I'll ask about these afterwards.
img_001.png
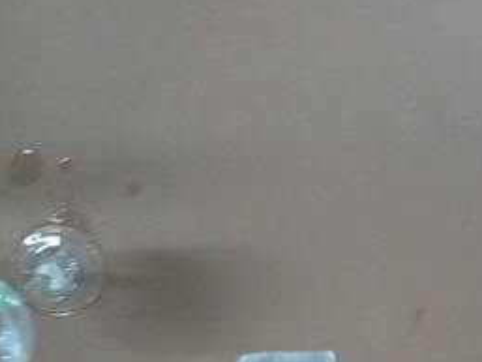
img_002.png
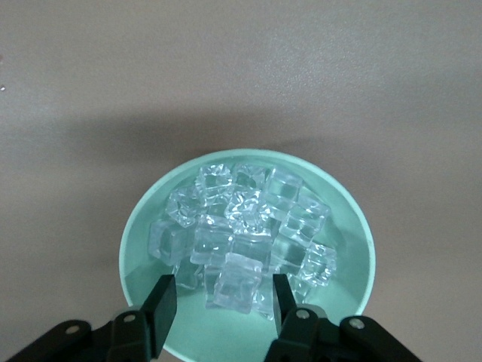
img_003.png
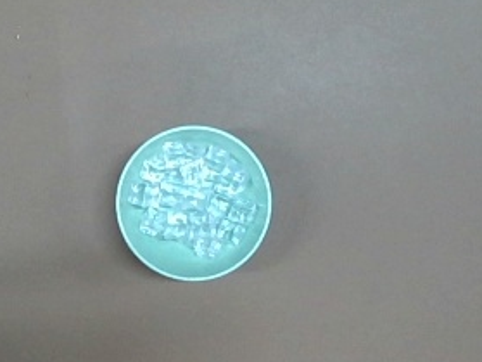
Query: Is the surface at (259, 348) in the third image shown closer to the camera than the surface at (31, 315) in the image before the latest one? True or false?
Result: False
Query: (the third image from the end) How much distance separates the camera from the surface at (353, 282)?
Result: Approximately 52.9 cm
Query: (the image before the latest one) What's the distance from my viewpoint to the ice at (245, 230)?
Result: Approximately 17.4 cm
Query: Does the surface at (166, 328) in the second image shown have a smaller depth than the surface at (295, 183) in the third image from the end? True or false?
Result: True
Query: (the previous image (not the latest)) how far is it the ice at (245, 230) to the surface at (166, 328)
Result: Approximately 6.7 cm
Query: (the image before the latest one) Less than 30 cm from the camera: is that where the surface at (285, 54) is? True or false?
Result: True
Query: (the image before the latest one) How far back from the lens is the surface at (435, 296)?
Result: Approximately 21.8 cm
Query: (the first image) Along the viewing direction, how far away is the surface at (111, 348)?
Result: Approximately 56.8 cm
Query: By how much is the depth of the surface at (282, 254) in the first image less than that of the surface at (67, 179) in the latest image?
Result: 8.3 cm
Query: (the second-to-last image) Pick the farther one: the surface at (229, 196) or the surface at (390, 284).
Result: The surface at (390, 284)
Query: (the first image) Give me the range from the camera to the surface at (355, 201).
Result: Approximately 51.8 cm
